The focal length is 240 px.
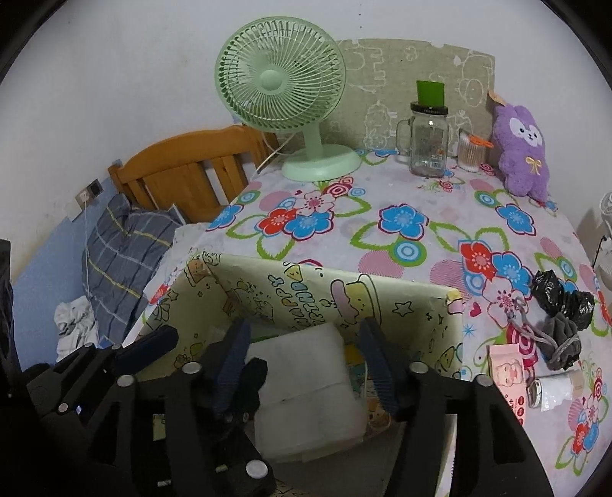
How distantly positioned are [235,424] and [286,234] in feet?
0.93

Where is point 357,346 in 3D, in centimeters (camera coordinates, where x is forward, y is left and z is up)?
(17.3, -4.1, -6.6)

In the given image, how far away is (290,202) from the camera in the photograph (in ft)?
1.32

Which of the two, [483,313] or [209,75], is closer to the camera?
[483,313]

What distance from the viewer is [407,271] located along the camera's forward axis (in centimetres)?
25.2

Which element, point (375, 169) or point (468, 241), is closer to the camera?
point (468, 241)

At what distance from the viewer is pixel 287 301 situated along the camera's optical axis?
0.17 m

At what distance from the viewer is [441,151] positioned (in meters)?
0.34

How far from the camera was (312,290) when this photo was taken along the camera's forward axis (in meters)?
0.15

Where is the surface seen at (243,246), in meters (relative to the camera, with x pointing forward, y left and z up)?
(0.339, 0.089, 0.023)

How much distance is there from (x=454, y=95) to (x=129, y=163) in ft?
3.95

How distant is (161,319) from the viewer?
147 millimetres

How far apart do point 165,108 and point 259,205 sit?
1.960ft

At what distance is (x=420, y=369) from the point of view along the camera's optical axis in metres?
0.07

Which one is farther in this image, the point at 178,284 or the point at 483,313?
the point at 483,313

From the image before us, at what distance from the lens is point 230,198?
0.76 m

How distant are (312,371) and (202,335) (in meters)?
0.10
